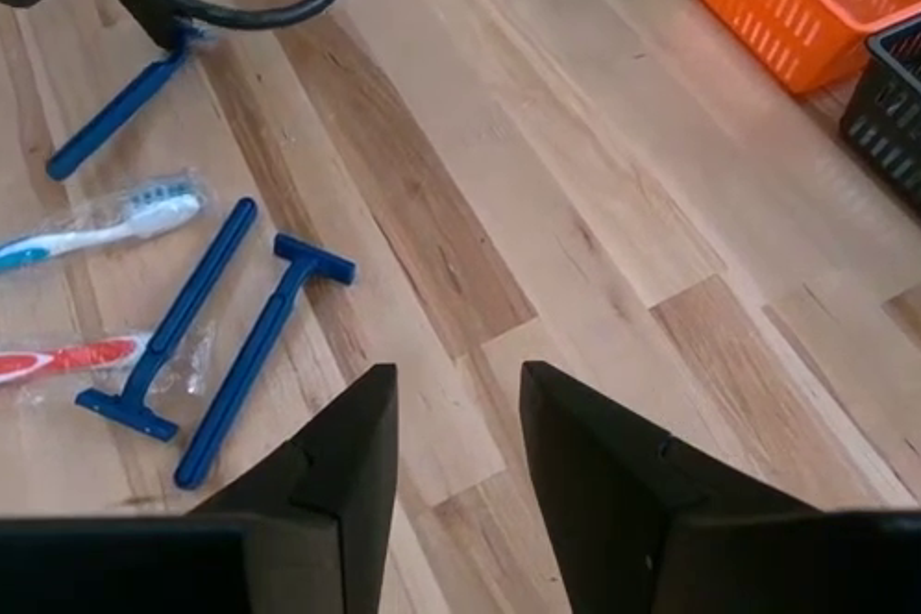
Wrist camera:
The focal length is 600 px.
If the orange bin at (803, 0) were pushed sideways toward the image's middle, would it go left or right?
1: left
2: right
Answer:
1
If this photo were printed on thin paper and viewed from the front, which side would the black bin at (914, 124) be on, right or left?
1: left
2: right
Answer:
2
